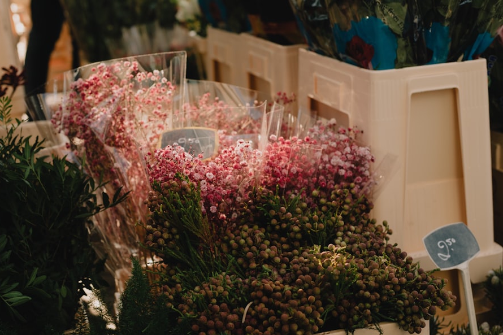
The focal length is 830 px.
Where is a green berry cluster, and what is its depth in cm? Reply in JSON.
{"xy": [286, 266], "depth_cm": 106.5}
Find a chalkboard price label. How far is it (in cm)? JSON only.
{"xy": [192, 140], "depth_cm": 122.6}
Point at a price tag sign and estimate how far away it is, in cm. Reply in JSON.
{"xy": [456, 257], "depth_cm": 115.7}
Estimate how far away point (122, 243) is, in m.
1.345
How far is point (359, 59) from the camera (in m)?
1.278
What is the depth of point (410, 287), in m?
1.038
